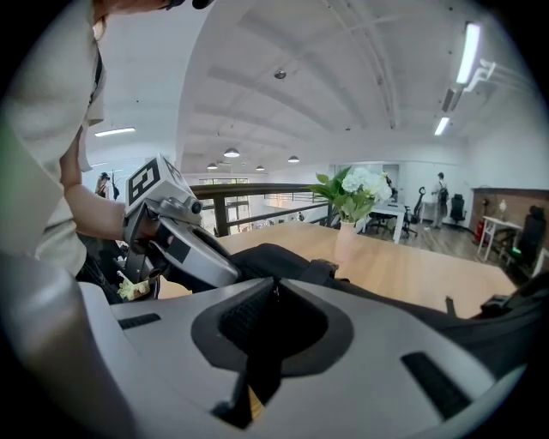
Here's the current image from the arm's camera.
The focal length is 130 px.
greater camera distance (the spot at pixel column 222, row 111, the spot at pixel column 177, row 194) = The spot at pixel column 222, row 111.
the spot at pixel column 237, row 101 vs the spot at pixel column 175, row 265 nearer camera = The spot at pixel column 175, row 265.
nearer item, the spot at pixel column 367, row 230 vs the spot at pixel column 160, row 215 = The spot at pixel column 160, row 215.
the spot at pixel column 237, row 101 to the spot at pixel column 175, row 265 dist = 435 centimeters.
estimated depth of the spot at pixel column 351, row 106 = 288 centimeters.
